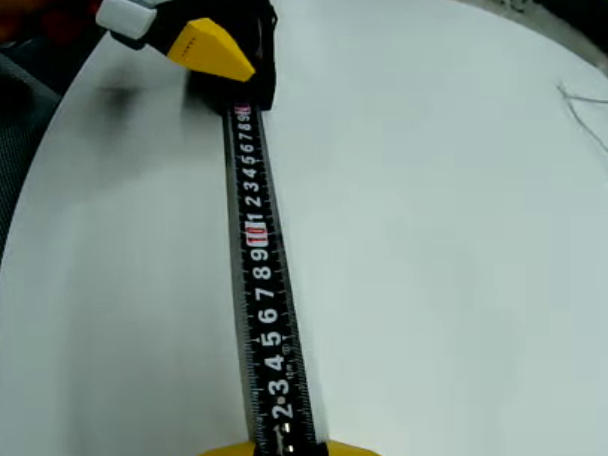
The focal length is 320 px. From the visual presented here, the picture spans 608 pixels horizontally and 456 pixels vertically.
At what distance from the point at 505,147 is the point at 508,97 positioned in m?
0.081

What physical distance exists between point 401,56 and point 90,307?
0.294 m

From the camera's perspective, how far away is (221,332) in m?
0.131

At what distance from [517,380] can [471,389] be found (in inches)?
1.25

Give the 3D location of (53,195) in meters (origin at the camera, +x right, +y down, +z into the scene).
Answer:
(-0.171, -0.031, 0.168)

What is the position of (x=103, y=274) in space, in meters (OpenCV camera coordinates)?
(-0.106, 0.021, 0.143)

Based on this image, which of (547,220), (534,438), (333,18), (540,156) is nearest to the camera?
(534,438)

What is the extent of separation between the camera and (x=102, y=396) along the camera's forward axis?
11.3 cm

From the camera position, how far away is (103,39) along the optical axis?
11.48 inches

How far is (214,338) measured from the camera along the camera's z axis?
13.0cm

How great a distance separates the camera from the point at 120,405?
0.366 feet

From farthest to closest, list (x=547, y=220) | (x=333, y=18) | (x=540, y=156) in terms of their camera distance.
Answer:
(x=333, y=18) > (x=540, y=156) > (x=547, y=220)

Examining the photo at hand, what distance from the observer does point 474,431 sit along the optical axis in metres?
0.112

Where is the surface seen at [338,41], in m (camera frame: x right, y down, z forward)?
(0.031, -0.168, 0.246)

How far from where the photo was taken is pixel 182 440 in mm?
107

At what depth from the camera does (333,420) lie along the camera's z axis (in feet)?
0.378

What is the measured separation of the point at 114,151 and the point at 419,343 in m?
0.216

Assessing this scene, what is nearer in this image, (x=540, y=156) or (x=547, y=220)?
(x=547, y=220)

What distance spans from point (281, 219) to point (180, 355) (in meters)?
0.082

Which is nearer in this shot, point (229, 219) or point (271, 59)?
point (229, 219)

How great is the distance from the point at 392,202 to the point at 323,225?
0.041m

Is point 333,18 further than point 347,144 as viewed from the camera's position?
Yes

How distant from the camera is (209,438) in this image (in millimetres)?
109
